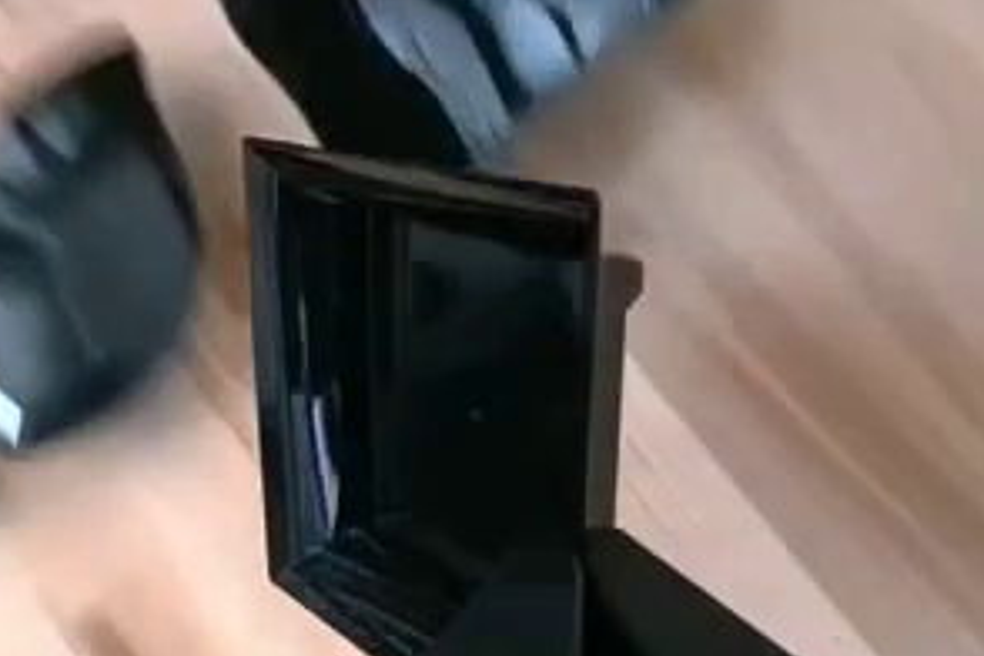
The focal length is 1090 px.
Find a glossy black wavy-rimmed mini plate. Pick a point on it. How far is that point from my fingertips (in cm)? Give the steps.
Where the fingertips would meet: at (595, 568), depth ≈ 10.9 cm
Glossy black wavy-rimmed mini plate: at (68, 259), depth ≈ 27.1 cm
Forward = object depth - fingertip depth = 27.1 - 10.9 = 16.2 cm
Right of the fingertips ≈ -11.6 cm
Down from the fingertips ≈ -5.0 cm
Total distance = √(forward² + right² + down²) = √(16.2² + (-11.6)² + (-5.0)²) = 20.5 cm
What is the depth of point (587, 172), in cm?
23.4
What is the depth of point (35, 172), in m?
0.270
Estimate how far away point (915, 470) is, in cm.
20.9
